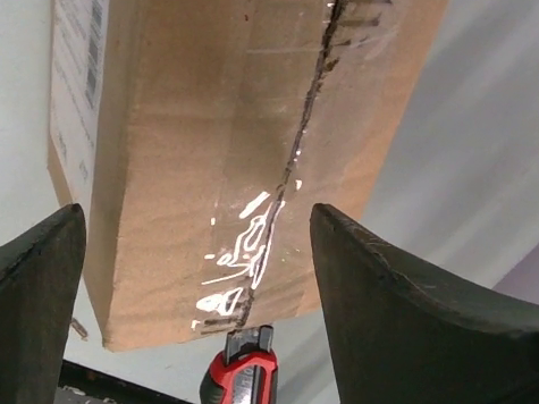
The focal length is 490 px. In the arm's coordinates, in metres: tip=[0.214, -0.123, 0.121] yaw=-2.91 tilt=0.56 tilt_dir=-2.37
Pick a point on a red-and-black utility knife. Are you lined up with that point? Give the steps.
Red-and-black utility knife: at (239, 381)
Spot straight below the gripper: (197, 214)
Offset right in the image ≈ 0.016 m
Offset up in the image ≈ -0.096 m
Image right, in the arm's axes = (cos(yaw), sin(yaw)) = (cos(-2.91), sin(-2.91)) = (-0.973, -0.230)
Image up, in the arm's axes = (-sin(yaw), cos(yaw)) = (0.230, -0.973)
Move = offset right × image right + offset up × image up = 0.016 × (-0.973, -0.230) + (-0.096) × (0.230, -0.973) = (-0.038, 0.090) m
Target = tip + move = (0.214, -0.123) + (-0.038, 0.090) = (0.176, -0.033) m
Length of the move = √((-0.038)² + 0.090²) = 0.098 m
Lined up (within 0.02 m)? 0.098 ≥ 0.02, so no
